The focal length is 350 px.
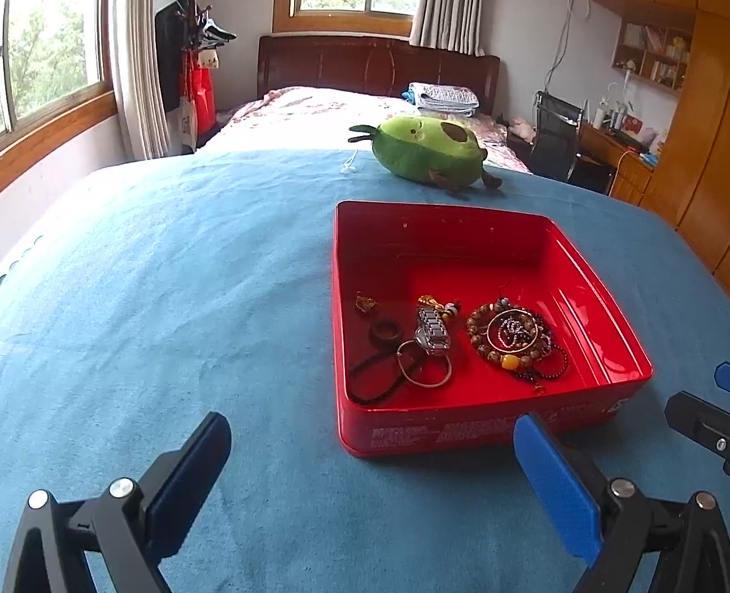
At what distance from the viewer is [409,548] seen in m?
0.17

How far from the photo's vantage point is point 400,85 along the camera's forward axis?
2231 mm

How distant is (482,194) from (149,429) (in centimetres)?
54.5

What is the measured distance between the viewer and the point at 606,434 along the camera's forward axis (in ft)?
0.77

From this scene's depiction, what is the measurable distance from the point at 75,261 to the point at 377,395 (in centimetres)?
43.5

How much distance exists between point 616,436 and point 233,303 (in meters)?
0.38

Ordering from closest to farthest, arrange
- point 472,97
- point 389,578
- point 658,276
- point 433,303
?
1. point 389,578
2. point 433,303
3. point 658,276
4. point 472,97

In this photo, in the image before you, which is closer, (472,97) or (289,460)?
(289,460)

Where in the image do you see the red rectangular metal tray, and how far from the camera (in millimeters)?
[484,435], 212 millimeters

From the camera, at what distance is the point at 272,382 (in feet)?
0.84

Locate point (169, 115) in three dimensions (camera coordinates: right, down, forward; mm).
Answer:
(-1187, -1126, 1667)

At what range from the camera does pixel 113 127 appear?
4.233 ft

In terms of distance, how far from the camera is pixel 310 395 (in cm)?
25.1

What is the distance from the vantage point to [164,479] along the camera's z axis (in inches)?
2.62

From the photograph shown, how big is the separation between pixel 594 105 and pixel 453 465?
10.746 feet

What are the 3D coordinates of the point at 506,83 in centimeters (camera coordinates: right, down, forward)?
(109.5, -171.9, 222.3)

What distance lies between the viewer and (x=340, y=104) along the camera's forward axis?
198.5cm

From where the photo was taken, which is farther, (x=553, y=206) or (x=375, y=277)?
(x=553, y=206)
